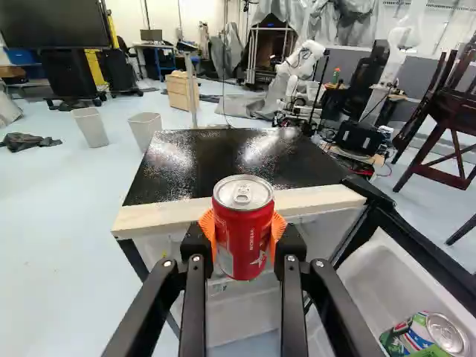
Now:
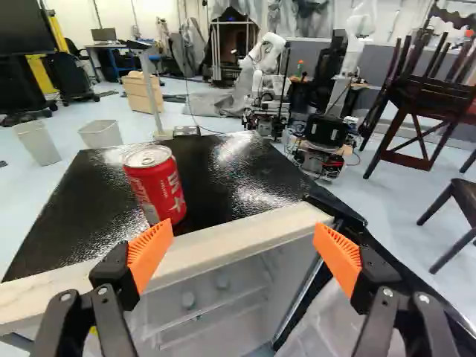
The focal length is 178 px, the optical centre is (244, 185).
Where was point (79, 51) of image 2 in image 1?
[128, 49]
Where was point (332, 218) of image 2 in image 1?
[365, 198]
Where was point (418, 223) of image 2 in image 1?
[447, 242]
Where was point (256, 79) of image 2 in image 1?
[290, 84]
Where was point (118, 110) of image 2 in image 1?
[159, 105]
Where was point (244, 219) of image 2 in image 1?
[292, 190]
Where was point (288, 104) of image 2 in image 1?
[321, 110]
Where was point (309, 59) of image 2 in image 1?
[347, 67]
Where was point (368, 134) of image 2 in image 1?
[402, 147]
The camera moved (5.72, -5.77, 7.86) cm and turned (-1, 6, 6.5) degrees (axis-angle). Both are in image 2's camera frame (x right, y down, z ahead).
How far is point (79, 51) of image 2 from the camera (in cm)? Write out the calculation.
In image 1: (128, 49)
Lens distortion: too large to triangulate
Depth ≈ 477.0 cm
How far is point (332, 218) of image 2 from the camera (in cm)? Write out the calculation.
In image 1: (365, 198)
Lens distortion: small
With the camera's turn undone = (365, 198) rotated by (1, -6, -6.5) degrees = (340, 182)
Shift in y = 182 - 218 = -36 px
Pixels from centre = 182 - 185 = -3 px
Depth = (focal length × move down - pixels from centre × move ahead) / shift = (178 × (-5.77) - (-3) × 7.86) / (-36) = (-1027.06 - (-23.58)) / (-36) = -1003.48 / (-36) = 27.9 cm
